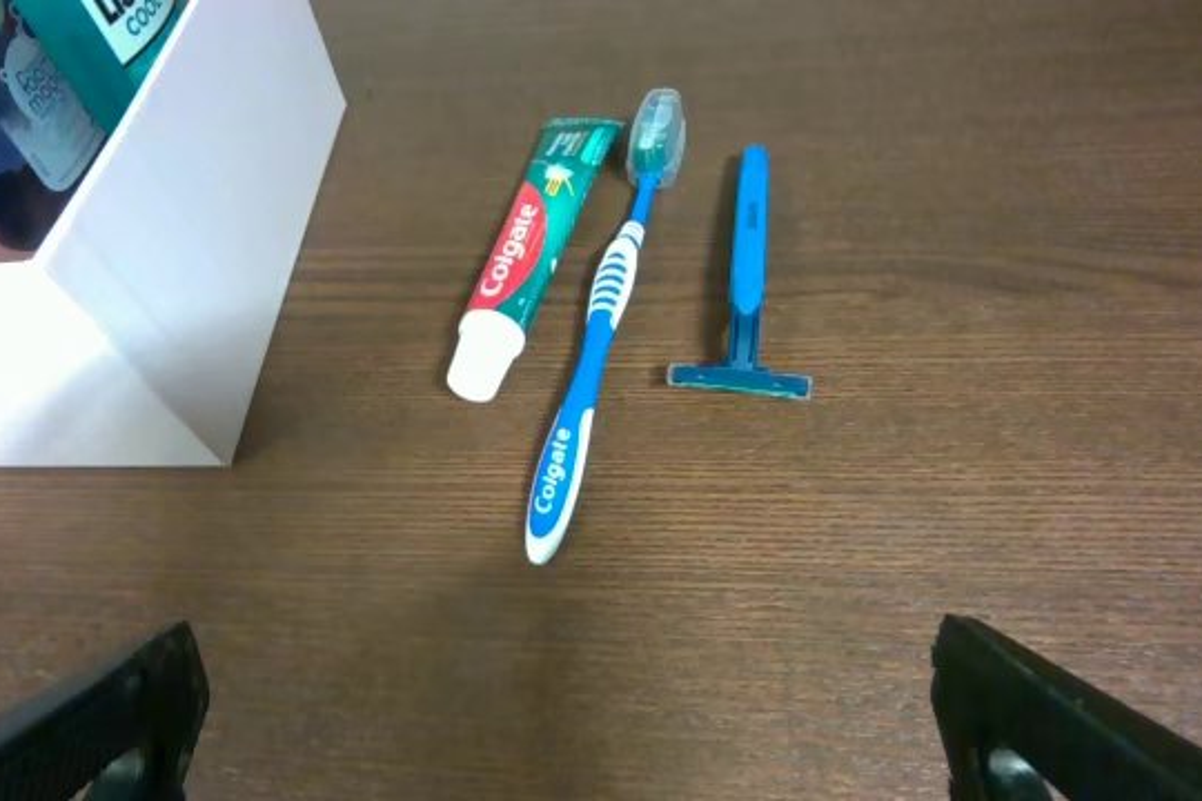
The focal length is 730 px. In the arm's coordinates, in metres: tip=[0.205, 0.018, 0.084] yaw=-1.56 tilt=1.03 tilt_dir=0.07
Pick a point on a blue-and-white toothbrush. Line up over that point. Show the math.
Blue-and-white toothbrush: at (657, 130)
Spot straight below the gripper: (586, 765)
Offset right in the image ≈ 0.033 m
Offset up in the image ≈ 0.212 m
Image right, in the arm's axes = (cos(yaw), sin(yaw)) = (cos(-1.56), sin(-1.56)) = (0.011, -1.000)
Image up, in the arm's axes = (-sin(yaw), cos(yaw)) = (1.000, 0.011)
Move = offset right * image right + offset up * image up = 0.033 * (0.011, -1.000) + 0.212 * (1.000, 0.011) = (0.212, -0.031) m
New position = tip + move = (0.205, 0.018) + (0.212, -0.031) = (0.417, -0.013) m
Distance to move = sqrt(0.212^2 + (-0.031)^2) = 0.214 m
Lined up already (within 0.02 m)? 0.214 >= 0.02, so no
